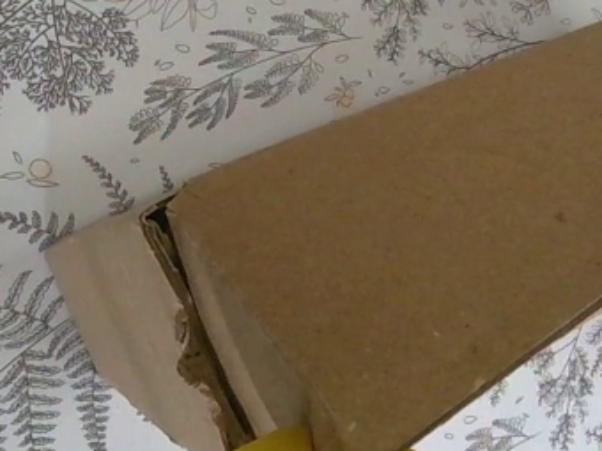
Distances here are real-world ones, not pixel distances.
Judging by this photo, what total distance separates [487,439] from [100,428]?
17.2cm

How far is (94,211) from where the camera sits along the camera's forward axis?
0.251 m

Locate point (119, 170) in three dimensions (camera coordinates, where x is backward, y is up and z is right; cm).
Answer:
(-25.5, 2.0, -6.7)

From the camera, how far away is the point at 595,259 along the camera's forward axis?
0.353ft

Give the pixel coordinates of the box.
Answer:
(491, 244)

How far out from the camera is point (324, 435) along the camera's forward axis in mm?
85

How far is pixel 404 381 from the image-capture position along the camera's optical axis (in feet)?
0.290

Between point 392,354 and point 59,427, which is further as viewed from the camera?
point 59,427

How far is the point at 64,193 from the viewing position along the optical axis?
24.7 cm

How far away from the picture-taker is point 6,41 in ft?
0.796

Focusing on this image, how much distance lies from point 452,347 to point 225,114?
0.197 m

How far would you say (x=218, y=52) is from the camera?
275 mm

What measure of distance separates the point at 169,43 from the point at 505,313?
0.670ft

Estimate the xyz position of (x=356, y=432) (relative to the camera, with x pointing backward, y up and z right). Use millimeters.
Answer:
(-81, -24, 7)

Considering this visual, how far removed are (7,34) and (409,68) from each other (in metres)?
0.169

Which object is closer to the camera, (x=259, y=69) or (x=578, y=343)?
(x=259, y=69)

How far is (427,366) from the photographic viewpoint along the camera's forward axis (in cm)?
9.1

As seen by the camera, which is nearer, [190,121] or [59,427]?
[59,427]
